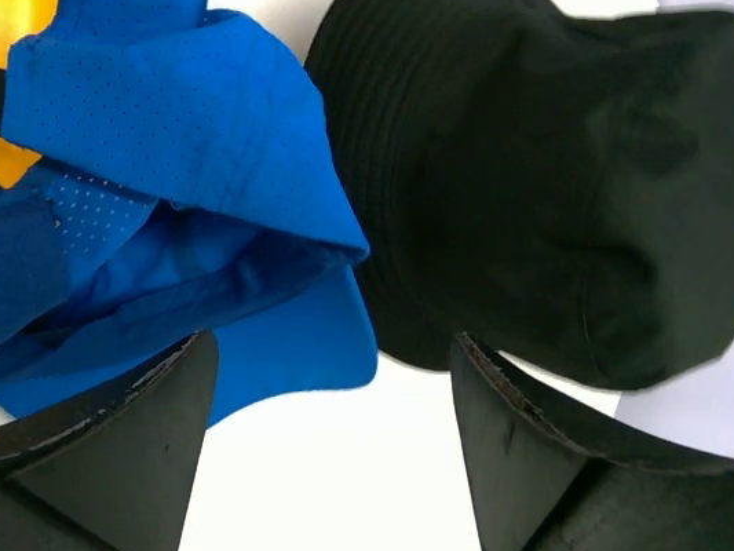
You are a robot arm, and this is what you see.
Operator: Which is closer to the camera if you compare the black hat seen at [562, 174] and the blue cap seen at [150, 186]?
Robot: the blue cap
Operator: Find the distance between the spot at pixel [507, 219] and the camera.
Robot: approx. 0.205 metres
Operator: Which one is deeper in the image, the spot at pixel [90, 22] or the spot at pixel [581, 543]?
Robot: the spot at pixel [90, 22]
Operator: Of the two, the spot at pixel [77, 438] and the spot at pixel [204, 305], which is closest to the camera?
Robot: the spot at pixel [77, 438]
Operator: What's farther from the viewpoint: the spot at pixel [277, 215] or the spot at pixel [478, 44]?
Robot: the spot at pixel [478, 44]
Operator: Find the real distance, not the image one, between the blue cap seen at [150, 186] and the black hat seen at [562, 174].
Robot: approx. 0.136 metres
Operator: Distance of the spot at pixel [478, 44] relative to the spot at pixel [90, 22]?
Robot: approx. 0.140 metres
